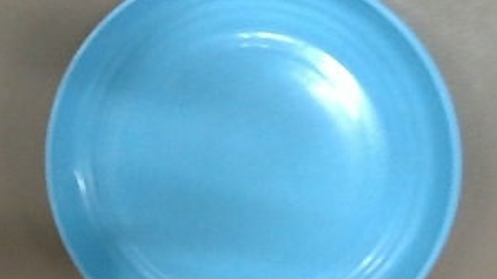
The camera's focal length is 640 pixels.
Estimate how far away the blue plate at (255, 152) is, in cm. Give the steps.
Actual size ≈ 19.5 cm
Opposite edges: (47, 161), (459, 161)
Size in the image = 459 − 47 = 412 px
Depth = focal length × actual size / size in the image = 640 × 19.5 / 412 = 30.3 cm
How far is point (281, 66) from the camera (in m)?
0.309
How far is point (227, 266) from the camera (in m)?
0.336
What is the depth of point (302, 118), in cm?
31.4
